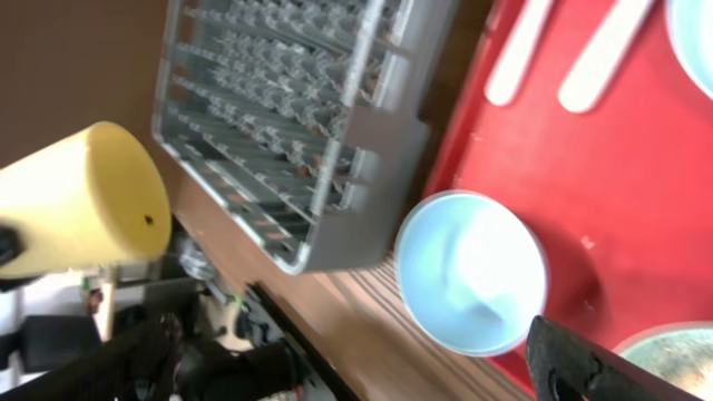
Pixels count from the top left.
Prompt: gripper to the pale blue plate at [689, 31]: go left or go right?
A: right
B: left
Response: A

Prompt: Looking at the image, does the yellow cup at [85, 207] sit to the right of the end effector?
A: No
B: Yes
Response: A

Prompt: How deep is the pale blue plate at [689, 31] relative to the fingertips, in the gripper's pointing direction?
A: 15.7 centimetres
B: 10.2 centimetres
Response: A

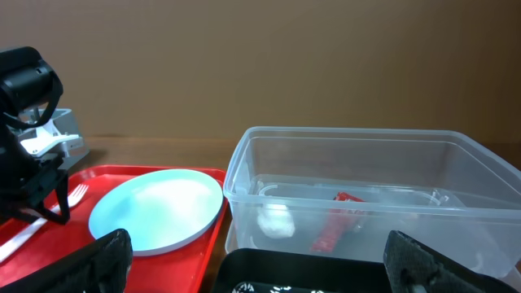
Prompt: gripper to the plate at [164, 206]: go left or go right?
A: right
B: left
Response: B

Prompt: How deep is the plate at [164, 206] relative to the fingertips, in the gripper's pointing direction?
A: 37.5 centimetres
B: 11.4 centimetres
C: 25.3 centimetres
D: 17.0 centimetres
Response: C

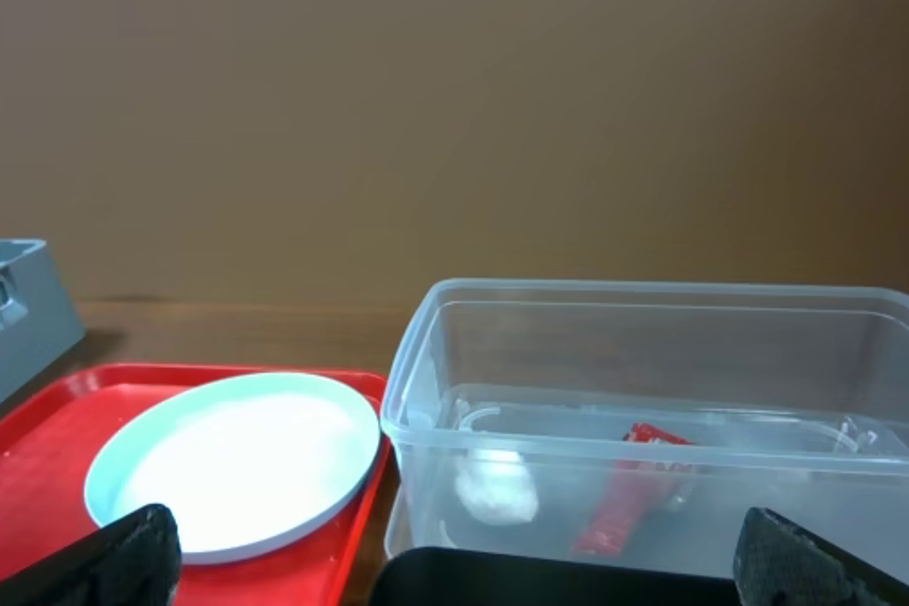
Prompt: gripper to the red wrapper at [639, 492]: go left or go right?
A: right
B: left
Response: A

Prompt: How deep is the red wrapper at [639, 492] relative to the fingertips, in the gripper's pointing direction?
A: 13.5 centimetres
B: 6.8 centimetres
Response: A

